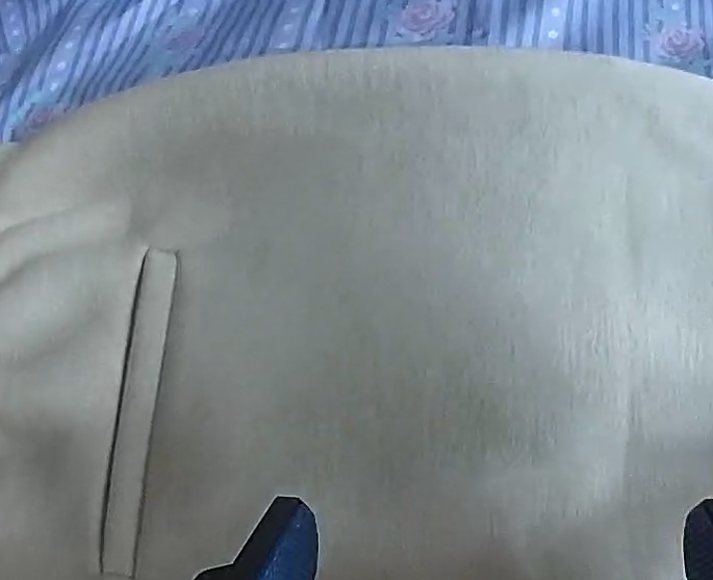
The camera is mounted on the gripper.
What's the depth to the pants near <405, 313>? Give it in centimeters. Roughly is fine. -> Approximately 20 centimeters
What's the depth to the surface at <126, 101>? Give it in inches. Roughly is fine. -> Approximately 8 inches
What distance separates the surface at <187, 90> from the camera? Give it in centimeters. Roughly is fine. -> Approximately 20 centimeters
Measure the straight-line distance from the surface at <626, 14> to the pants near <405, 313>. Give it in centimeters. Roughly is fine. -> Approximately 15 centimeters
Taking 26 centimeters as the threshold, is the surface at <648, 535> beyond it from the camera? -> No
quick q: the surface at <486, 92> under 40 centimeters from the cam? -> Yes
